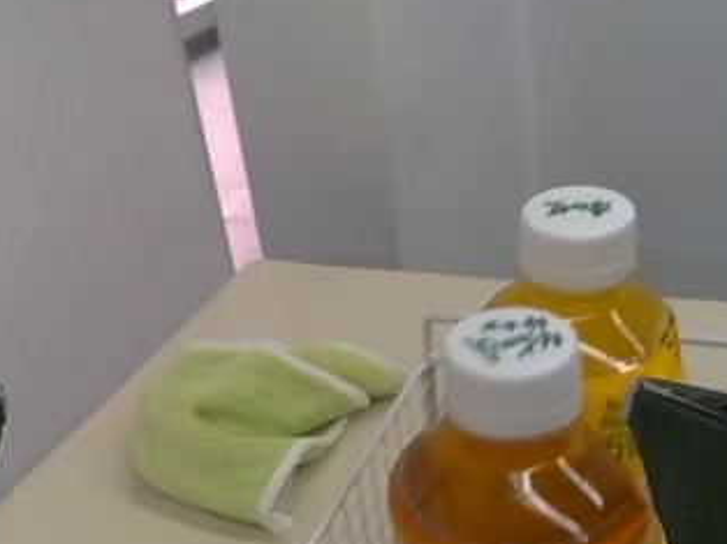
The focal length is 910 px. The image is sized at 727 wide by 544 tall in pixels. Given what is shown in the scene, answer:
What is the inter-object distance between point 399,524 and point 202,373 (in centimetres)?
38.9

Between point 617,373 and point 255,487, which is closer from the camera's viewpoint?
point 617,373

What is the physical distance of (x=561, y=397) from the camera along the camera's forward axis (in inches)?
7.90

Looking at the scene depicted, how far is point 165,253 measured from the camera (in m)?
0.934

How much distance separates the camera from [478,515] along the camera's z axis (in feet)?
0.696

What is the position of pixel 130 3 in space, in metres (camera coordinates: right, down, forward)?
(-0.222, -0.256, 0.859)

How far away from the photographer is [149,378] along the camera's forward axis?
0.792 m

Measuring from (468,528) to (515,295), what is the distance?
74mm

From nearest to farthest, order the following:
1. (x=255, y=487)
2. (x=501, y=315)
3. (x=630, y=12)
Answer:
1. (x=501, y=315)
2. (x=255, y=487)
3. (x=630, y=12)

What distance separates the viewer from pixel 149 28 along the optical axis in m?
0.884

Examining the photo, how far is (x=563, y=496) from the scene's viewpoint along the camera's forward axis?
210mm

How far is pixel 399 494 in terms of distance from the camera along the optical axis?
0.757 ft

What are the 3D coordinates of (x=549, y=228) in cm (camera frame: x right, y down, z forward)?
(4.9, -1.1, 25.2)

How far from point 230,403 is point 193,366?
0.140 ft

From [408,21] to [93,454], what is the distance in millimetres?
490

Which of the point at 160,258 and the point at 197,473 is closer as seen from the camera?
the point at 197,473

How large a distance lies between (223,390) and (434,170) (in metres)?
0.443

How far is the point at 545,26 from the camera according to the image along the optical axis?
3.073ft

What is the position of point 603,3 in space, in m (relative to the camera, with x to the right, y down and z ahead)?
(0.223, -0.253, 0.908)

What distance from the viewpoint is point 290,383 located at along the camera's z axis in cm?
58.2

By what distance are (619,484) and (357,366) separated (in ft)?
1.268

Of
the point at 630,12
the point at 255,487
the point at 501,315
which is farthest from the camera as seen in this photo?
the point at 630,12

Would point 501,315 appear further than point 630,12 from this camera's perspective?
No
